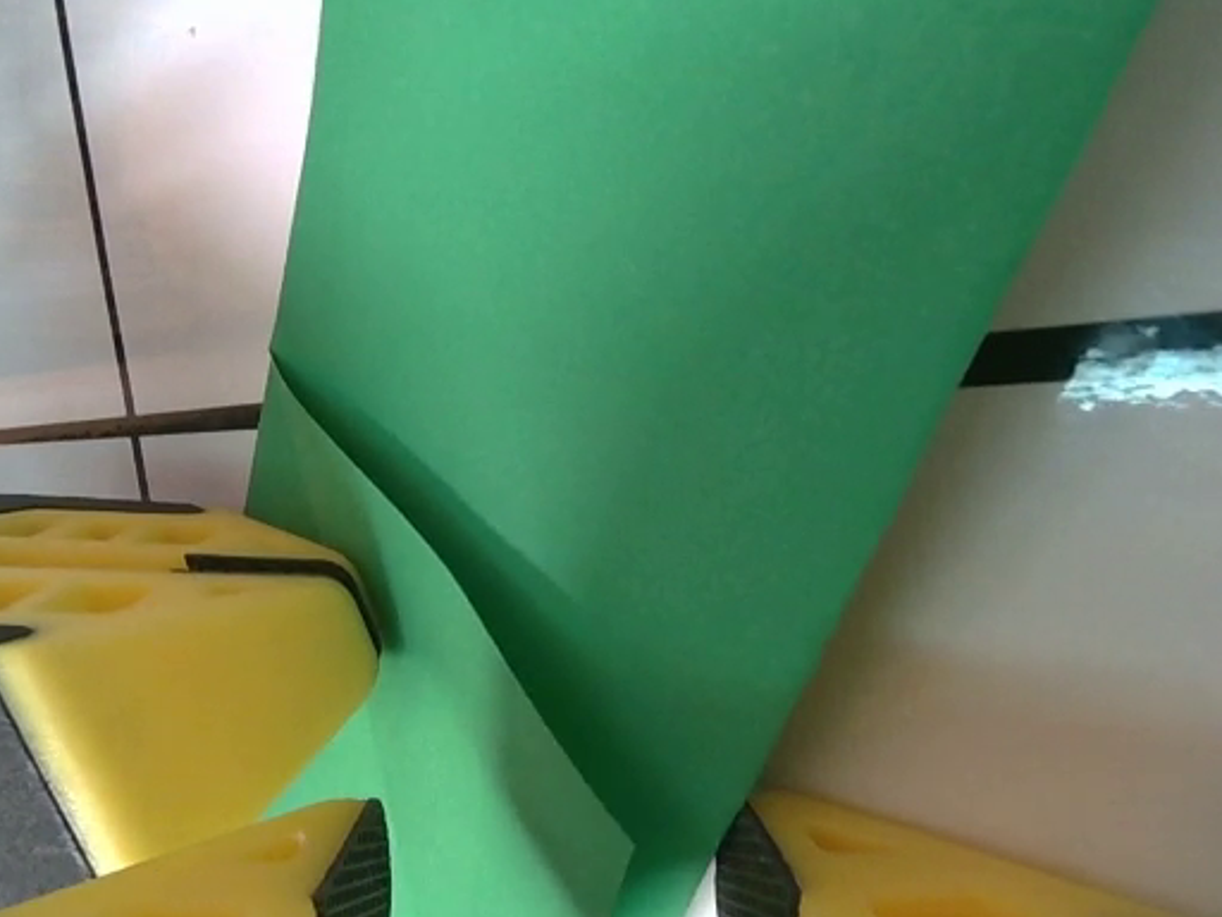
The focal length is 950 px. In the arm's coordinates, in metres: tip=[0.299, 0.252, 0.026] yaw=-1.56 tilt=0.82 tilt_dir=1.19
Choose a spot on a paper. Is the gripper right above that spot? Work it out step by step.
Paper: pixel (726, 273)
Spot straight below the gripper: (635, 799)
Gap right in the picture ≈ 0.013 m
Gap up in the picture ≈ 0.055 m
Picture right, in the arm's axes = (cos(yaw), sin(yaw)) = (cos(-1.56), sin(-1.56)) = (0.011, -1.000)
Picture up, in the arm's axes = (-sin(yaw), cos(yaw)) = (1.000, 0.011)
Move = gap right · picture right + gap up · picture up = 0.013 · (0.011, -1.000) + 0.055 · (1.000, 0.011) = (0.055, -0.012) m
Target = tip + move = (0.299, 0.252) + (0.055, -0.012) = (0.354, 0.240) m
Length of the move = √(0.055² + (-0.012)²) = 0.056 m
Lined up (within 0.02 m)? 0.056 ≥ 0.02, so no
